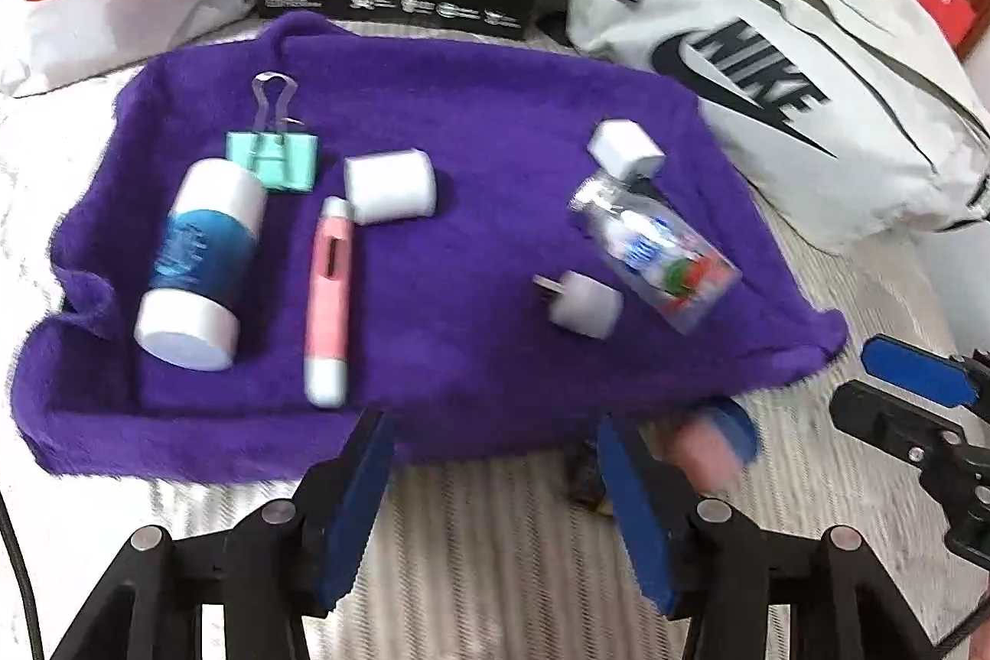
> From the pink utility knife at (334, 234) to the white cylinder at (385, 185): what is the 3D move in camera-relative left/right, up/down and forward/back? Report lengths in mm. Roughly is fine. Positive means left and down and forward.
-19, -21, +7
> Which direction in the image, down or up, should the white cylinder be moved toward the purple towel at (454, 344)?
down
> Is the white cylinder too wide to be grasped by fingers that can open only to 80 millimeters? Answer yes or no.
No
